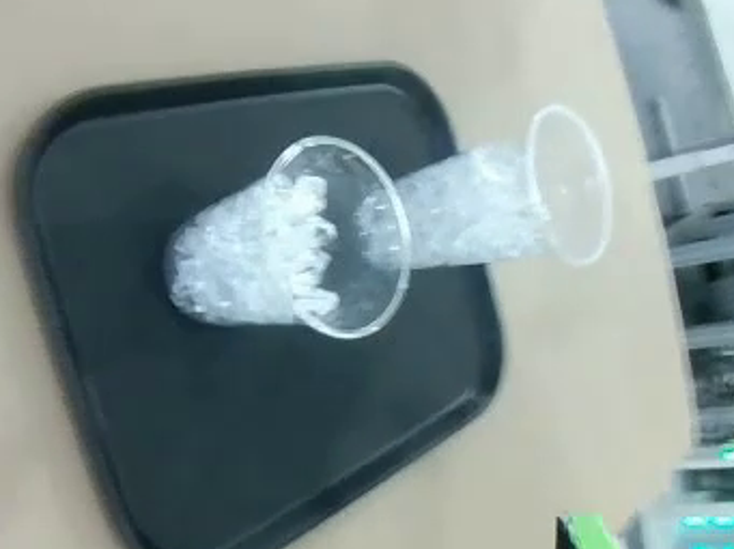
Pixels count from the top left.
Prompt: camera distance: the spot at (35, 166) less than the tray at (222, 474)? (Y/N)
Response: Y

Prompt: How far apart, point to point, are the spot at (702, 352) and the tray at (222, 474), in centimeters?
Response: 239.5 centimeters

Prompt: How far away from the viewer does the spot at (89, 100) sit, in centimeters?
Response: 36.8 centimeters

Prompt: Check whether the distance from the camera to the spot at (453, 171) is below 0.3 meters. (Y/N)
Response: N

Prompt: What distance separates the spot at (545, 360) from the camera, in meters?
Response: 0.656 meters

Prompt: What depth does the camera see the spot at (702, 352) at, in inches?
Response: 97.1 inches

